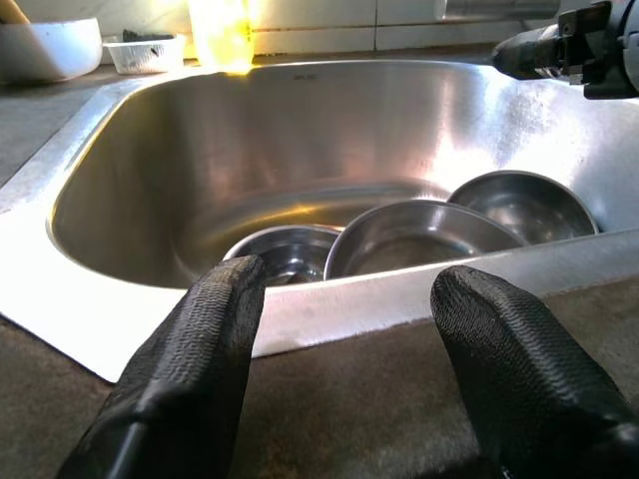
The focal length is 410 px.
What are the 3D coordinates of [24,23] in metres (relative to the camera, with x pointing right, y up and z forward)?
(-0.284, 0.209, 0.385)

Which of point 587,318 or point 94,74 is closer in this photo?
point 587,318

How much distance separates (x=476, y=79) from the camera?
1.639 ft

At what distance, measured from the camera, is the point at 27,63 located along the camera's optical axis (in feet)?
1.322

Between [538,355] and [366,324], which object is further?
[366,324]

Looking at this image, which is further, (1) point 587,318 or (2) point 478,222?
(2) point 478,222

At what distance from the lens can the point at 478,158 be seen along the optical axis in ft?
1.709

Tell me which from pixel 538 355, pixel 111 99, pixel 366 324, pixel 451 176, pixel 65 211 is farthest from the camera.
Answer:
pixel 451 176

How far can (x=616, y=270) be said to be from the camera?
127mm

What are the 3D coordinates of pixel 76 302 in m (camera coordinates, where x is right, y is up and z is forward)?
(-0.072, -0.018, 0.118)

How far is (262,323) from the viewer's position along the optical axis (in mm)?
109

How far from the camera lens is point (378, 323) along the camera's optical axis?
10.9cm

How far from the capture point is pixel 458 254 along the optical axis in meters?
0.382

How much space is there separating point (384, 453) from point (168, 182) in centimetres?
41.3

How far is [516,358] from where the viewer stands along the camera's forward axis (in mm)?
68

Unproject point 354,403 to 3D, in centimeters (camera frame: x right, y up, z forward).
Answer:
(0.7, -3.5, 8.8)

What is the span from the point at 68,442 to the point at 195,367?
4.3 centimetres

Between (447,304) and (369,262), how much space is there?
28.3 cm

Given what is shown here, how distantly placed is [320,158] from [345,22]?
0.628ft

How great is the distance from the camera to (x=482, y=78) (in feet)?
1.623

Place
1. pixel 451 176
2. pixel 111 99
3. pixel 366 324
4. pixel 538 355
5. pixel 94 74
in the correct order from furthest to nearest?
pixel 451 176
pixel 94 74
pixel 111 99
pixel 366 324
pixel 538 355

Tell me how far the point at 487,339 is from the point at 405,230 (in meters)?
0.320

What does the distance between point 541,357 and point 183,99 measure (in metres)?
0.476
